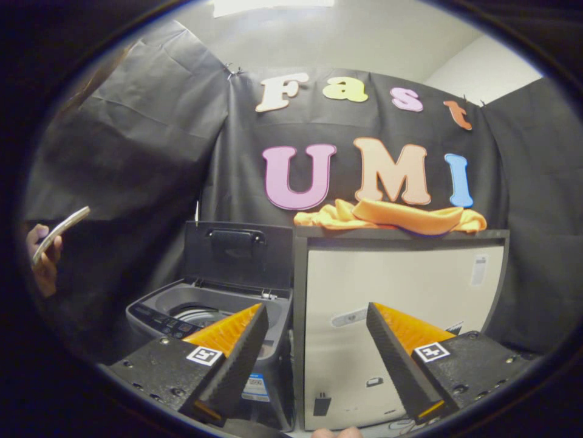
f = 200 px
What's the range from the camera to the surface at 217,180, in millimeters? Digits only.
770
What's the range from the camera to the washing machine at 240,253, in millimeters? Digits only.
544
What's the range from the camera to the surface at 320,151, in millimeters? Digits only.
739
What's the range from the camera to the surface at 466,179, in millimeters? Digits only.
665
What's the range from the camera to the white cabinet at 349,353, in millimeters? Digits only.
211
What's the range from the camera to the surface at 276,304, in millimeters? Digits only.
475
